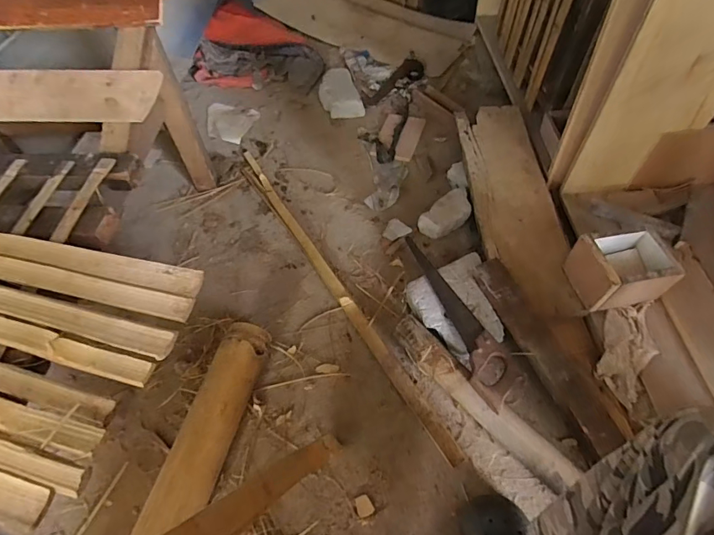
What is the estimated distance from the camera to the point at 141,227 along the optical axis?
117.5cm

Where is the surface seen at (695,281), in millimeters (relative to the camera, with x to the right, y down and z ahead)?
(693, 29, 856)

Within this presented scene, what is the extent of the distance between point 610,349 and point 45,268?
39.57 inches

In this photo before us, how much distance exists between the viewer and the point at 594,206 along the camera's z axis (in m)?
1.01

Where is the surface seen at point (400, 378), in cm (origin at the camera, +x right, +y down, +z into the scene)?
(8.9, 22.7, 86.4)

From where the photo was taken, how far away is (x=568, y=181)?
1.03 meters

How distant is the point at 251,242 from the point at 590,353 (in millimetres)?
837

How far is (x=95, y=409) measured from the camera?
527mm

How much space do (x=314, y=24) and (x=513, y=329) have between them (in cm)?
149.2

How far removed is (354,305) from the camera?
0.96 meters

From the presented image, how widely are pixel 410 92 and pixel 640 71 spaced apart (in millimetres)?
776

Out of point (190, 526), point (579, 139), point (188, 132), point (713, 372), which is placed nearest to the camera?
point (190, 526)

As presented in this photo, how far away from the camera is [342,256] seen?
3.527 ft

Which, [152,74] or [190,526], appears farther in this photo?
[152,74]

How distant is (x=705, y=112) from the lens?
0.85m

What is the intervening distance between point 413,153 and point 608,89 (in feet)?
1.78

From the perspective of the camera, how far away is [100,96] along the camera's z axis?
2.786 feet

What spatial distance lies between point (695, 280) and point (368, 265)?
69.3 centimetres

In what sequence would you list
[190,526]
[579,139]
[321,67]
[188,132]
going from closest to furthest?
1. [190,526]
2. [579,139]
3. [188,132]
4. [321,67]

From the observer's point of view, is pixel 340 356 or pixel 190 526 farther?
pixel 340 356

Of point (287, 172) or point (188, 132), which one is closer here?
point (188, 132)

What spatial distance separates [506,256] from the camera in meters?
0.95

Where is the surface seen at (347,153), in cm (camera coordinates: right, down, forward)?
(-2.8, -34.8, 129.9)
